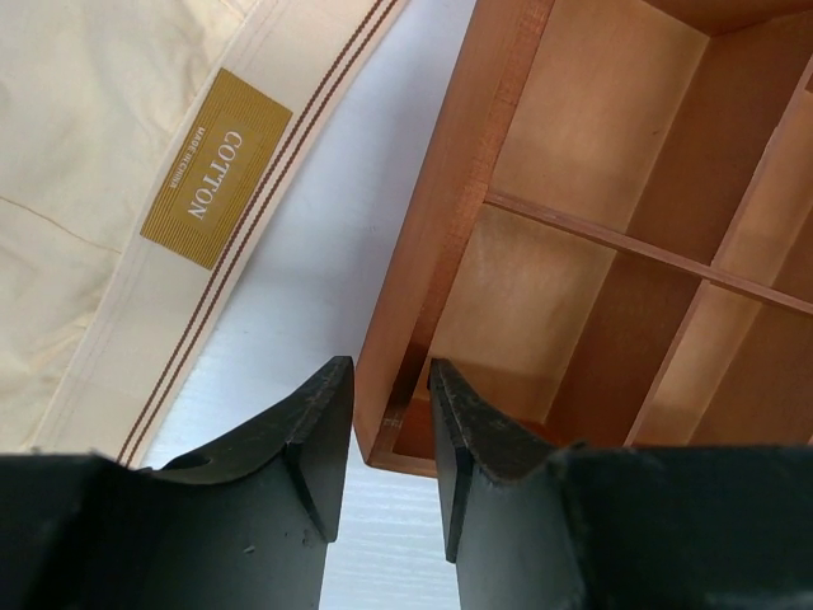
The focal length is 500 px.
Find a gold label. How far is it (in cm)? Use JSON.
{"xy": [216, 165], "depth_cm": 14.7}
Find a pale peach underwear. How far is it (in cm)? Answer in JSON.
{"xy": [76, 153], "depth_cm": 14.2}
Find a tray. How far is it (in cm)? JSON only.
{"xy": [445, 216], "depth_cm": 13.0}
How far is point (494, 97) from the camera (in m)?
0.12
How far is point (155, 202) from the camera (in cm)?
14.9
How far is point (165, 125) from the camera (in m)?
0.14
